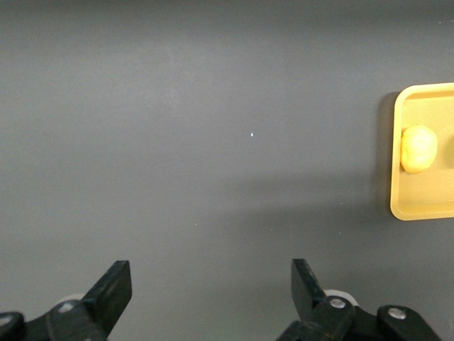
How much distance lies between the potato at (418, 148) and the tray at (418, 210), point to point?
Best guess: 14.7 centimeters.
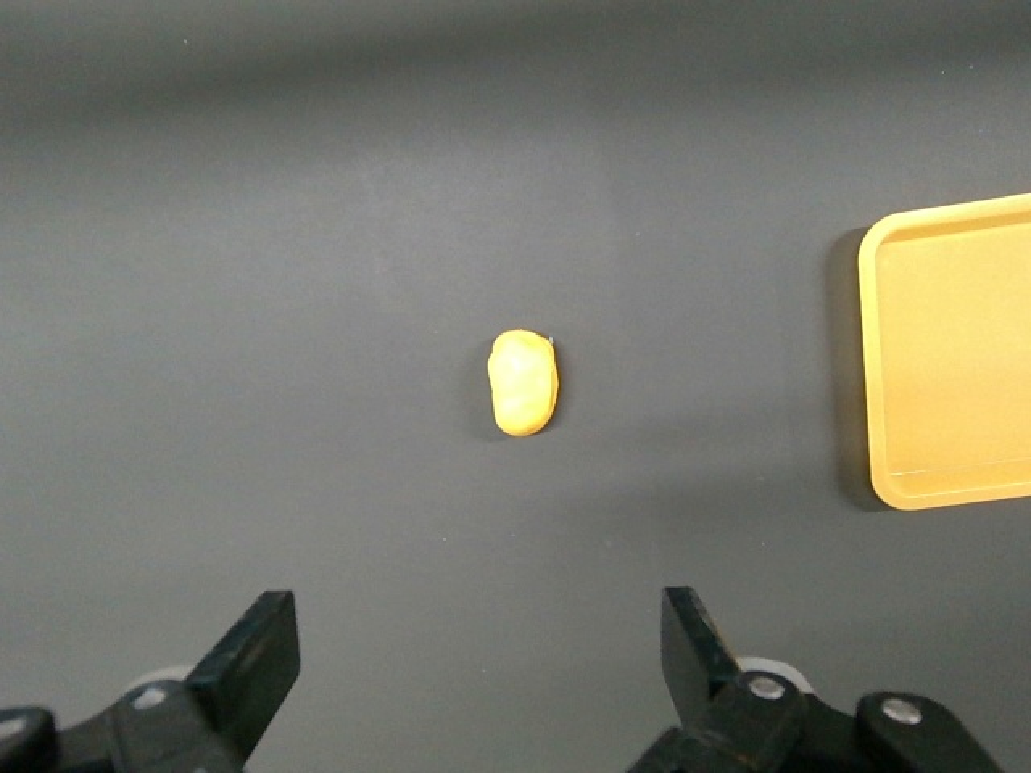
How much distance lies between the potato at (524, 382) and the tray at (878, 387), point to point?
Best guess: 31.3 centimeters.
